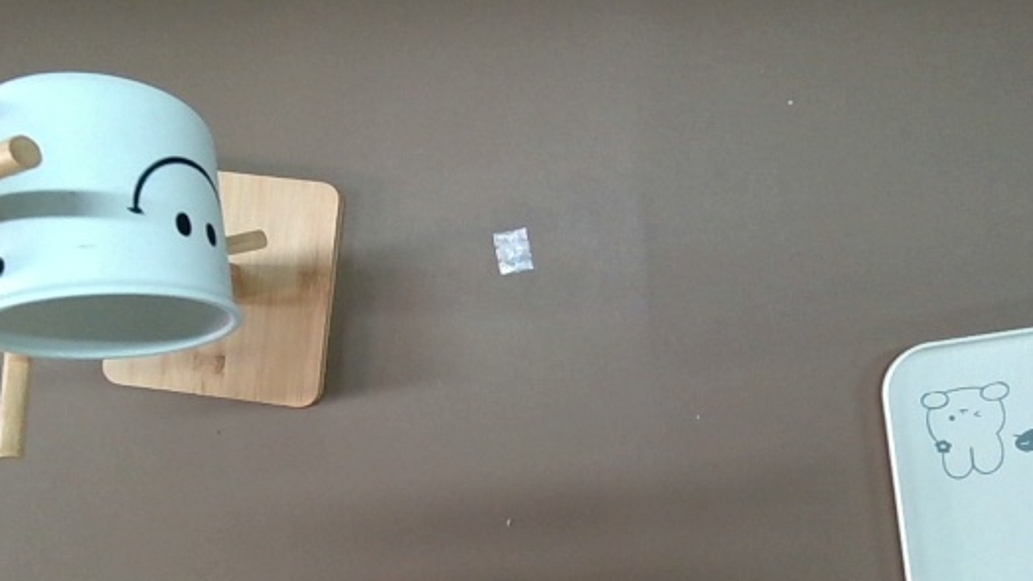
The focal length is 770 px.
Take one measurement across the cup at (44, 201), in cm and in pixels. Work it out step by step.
Physical span ≈ 10.9 cm
Opposite edges: (26, 77), (67, 357)
Span in the image = sqrt((67 - 26)^2 + (357 - 77)^2) = 283 px
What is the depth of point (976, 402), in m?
0.526
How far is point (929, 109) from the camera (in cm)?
52.3
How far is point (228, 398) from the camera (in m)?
0.561
